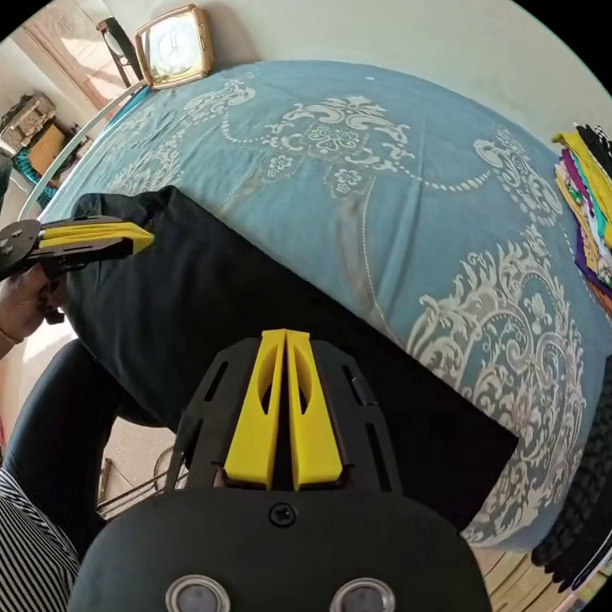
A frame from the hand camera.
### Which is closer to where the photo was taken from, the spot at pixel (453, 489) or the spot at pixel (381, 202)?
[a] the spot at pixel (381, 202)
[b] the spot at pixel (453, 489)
[b]

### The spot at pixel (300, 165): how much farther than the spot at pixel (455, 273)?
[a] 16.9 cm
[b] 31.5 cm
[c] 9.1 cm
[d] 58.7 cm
[c]

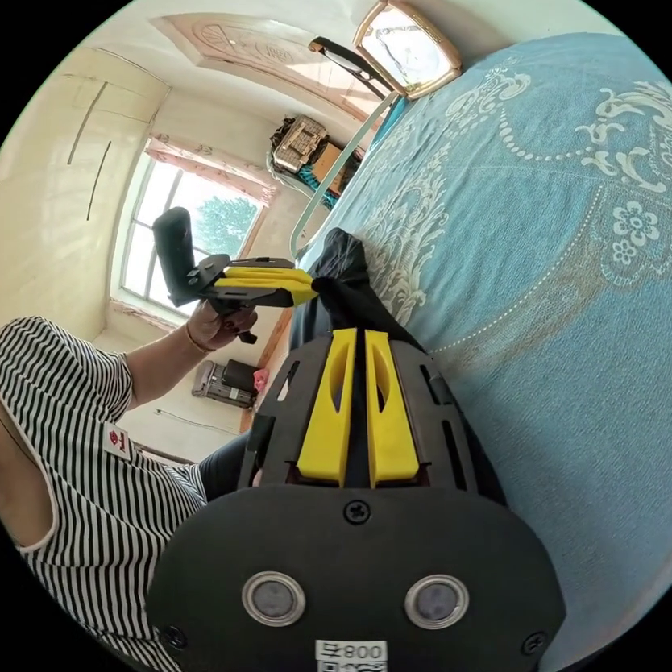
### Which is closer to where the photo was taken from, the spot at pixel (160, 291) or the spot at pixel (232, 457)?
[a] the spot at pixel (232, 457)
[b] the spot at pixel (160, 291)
[a]

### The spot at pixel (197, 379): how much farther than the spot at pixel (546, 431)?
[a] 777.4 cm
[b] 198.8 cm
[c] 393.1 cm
[c]

